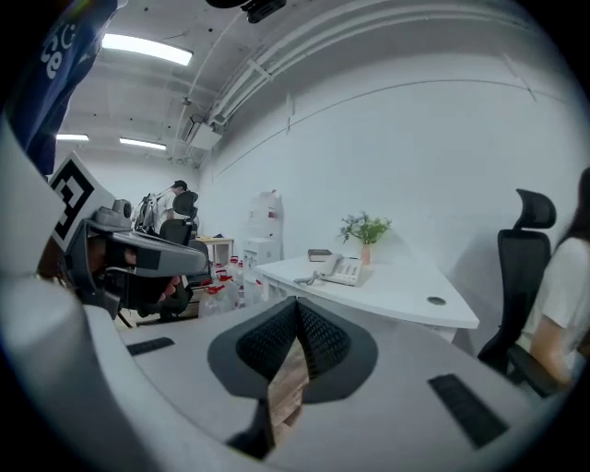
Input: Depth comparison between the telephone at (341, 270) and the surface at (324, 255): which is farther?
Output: the surface at (324, 255)
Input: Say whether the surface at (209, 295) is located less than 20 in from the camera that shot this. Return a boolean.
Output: false
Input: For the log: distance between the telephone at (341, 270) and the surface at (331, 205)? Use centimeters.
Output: approximately 65.5 cm
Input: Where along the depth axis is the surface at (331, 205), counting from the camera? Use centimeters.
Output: approximately 109.5 cm
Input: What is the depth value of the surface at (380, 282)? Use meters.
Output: approximately 0.516 m
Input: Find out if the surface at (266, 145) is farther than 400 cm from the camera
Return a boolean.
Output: false
